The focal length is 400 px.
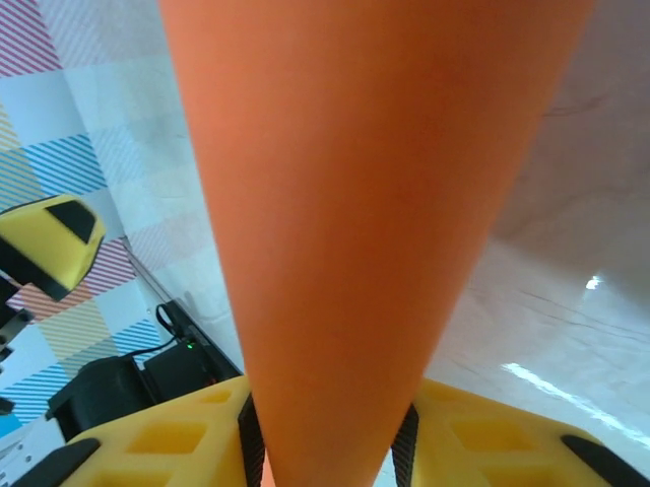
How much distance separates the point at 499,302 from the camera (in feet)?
0.393

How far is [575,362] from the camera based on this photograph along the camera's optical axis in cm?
10.8

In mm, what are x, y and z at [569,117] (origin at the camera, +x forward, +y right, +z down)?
(86, 54, -28)

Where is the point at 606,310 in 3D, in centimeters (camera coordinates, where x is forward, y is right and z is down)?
(9.6, 7.0, 1.6)

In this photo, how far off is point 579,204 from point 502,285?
0.111 feet

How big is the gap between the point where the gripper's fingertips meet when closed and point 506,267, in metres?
0.062

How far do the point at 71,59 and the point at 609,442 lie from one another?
0.546m

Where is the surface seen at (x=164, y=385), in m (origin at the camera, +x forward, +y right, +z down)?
(0.420, -0.165, 0.148)

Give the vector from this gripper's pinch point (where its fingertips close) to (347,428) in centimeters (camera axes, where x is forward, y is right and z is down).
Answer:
(-2.2, 0.3, -0.2)

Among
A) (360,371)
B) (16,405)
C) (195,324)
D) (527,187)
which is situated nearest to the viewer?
(360,371)

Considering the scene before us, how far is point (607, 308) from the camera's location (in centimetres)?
9.6

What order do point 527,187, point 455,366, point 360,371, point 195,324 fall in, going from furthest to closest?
point 195,324 > point 455,366 > point 527,187 > point 360,371

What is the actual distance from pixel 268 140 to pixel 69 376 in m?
0.806

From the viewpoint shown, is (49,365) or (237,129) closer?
(237,129)

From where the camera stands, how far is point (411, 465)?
0.238 feet

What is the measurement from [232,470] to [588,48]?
10.3 centimetres

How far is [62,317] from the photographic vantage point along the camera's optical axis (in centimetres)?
64.7

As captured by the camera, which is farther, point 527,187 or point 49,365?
point 49,365

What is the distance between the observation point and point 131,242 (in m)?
0.604

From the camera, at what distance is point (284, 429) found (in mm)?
73

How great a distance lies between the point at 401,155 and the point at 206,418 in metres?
0.056

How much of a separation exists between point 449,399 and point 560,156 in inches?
2.36

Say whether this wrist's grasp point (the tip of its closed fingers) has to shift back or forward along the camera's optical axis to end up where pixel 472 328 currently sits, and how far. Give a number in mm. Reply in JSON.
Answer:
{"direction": "forward", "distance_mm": 40}

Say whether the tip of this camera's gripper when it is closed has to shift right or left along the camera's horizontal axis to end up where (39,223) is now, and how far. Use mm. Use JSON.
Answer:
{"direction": "left", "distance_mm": 159}

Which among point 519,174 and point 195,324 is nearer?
point 519,174

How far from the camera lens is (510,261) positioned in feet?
0.366

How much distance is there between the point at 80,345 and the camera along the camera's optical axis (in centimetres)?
68.1
